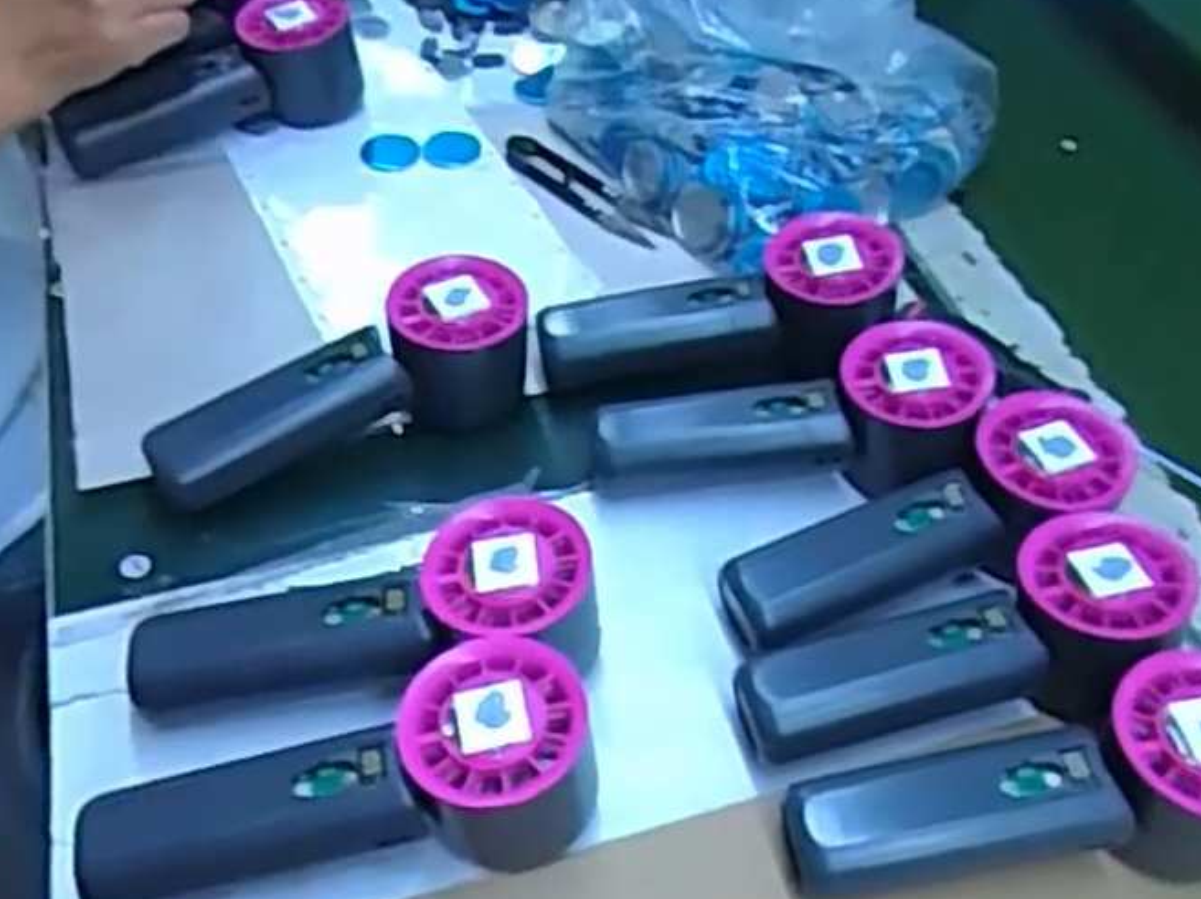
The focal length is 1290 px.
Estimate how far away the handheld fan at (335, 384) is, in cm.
52.0
